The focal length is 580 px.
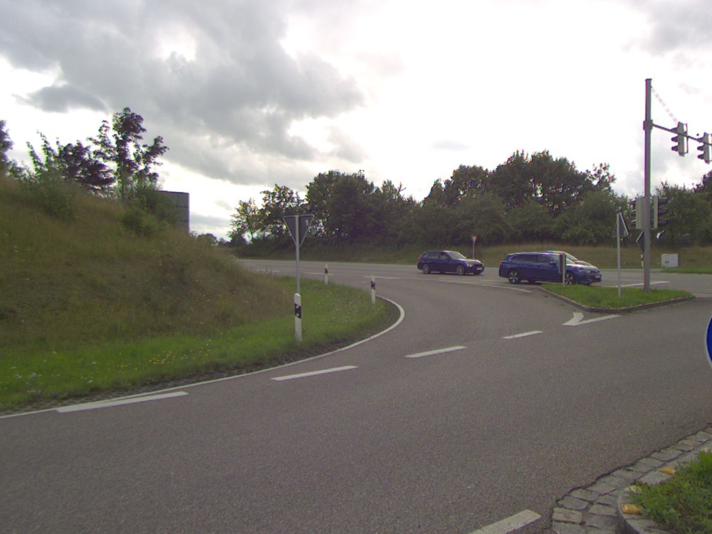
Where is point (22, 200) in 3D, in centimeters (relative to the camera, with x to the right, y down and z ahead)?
(-932, -179, 1649)

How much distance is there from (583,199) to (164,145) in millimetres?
44537

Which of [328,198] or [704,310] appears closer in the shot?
[704,310]

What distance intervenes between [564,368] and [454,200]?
69.4 m

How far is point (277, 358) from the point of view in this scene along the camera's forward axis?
10.2m

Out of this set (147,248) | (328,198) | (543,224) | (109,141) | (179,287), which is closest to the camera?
(179,287)

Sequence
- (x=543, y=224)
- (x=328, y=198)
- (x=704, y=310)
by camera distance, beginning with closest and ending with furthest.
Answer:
(x=704, y=310) < (x=543, y=224) < (x=328, y=198)

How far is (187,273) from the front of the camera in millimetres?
17277

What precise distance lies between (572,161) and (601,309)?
68.3 meters

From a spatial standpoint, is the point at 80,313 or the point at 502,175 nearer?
the point at 80,313

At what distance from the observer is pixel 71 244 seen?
14.9m

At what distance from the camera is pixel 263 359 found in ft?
32.3

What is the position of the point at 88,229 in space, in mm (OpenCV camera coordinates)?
(-7516, -1013, 16492)

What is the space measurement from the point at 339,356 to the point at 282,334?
1.97 metres

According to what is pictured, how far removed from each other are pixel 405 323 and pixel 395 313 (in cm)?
222

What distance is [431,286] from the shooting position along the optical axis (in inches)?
975

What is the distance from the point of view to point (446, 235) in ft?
209

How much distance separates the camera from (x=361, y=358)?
9.74 meters

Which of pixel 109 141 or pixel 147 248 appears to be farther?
pixel 109 141

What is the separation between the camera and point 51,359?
988cm

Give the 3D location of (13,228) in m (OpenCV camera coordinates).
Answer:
(-8.29, -0.89, 14.28)

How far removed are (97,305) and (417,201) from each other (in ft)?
197

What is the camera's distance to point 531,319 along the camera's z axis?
573 inches
